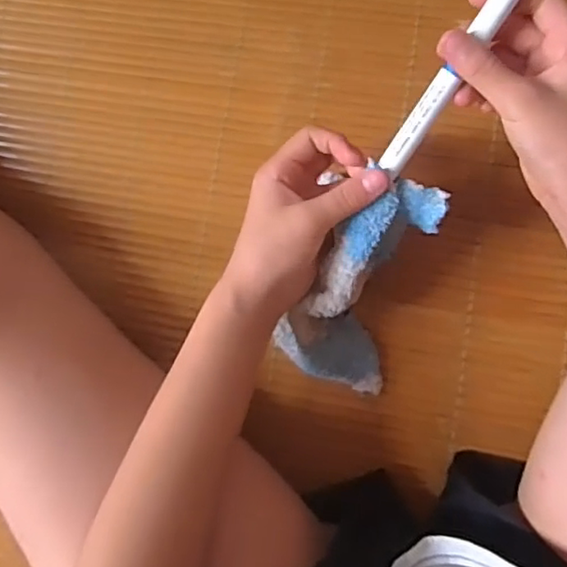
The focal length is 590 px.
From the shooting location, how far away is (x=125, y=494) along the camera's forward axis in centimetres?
29.3

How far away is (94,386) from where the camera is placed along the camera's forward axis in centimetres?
34.9

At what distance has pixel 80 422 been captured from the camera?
34.2 cm

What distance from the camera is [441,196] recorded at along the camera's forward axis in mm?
304

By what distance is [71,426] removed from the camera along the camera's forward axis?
1.117 ft

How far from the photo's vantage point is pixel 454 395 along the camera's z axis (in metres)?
0.39

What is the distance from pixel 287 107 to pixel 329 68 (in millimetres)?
40

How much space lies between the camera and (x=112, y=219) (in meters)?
0.40

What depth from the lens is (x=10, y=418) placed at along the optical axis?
1.083 feet

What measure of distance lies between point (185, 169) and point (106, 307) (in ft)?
0.34

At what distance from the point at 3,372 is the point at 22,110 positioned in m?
0.19

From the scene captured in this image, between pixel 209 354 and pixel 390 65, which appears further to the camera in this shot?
pixel 390 65

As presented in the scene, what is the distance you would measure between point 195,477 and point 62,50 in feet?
0.98

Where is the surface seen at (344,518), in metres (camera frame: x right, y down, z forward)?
(0.037, 0.141, 0.404)

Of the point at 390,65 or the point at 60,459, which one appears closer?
the point at 60,459

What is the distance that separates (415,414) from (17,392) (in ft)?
0.78

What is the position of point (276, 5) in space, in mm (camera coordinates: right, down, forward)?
(-5, -193, 379)

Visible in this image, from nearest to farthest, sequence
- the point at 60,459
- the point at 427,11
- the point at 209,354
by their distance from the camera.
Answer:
the point at 209,354, the point at 60,459, the point at 427,11

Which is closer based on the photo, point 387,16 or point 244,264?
point 244,264

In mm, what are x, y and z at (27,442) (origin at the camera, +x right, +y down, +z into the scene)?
(-136, 81, 332)

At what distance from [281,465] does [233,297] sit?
0.485 feet

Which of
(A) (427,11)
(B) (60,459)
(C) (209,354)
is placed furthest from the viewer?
(A) (427,11)

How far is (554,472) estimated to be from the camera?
13.13 inches
